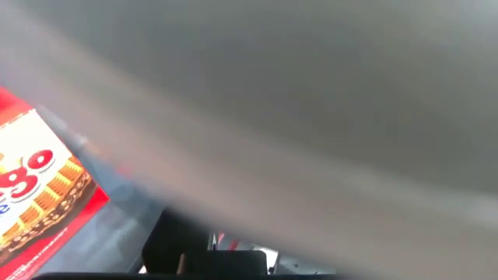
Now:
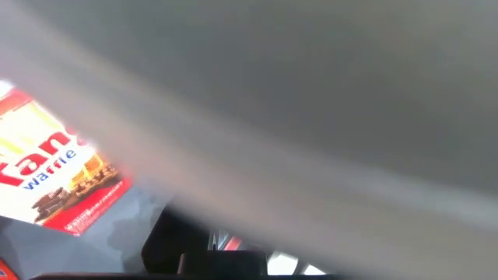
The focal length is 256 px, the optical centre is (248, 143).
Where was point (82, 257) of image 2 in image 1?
out of view
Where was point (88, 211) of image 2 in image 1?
[23, 267]
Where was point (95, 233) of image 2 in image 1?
out of view
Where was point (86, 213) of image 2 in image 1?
[21, 269]
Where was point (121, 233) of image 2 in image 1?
out of view
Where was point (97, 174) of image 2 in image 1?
[36, 225]
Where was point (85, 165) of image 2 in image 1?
[21, 218]
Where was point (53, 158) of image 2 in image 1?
out of view
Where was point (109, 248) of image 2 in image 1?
out of view
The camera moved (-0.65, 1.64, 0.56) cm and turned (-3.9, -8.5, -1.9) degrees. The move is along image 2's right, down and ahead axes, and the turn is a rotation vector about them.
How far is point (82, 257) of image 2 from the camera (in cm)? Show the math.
In image 1: out of view, so can't triangulate
Depth by eye ≈ 21.7 cm
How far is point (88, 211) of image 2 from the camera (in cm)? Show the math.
In image 1: (23, 267)
Lens distortion: small
Without the rotation = (23, 267) rotated by (3.9, 8.5, 1.9) degrees = (85, 229)
Shift in y = 229 − 211 = 18 px
Pixels from centre = 229 − 143 = 86 px
Depth = (focal length × move down − pixels from centre × move ahead) ÷ shift = (256 × 1.64 − 86 × 0.56) ÷ 18 = (419.84 − 48.16) ÷ 18 = 371.68 ÷ 18 = 20.6 cm
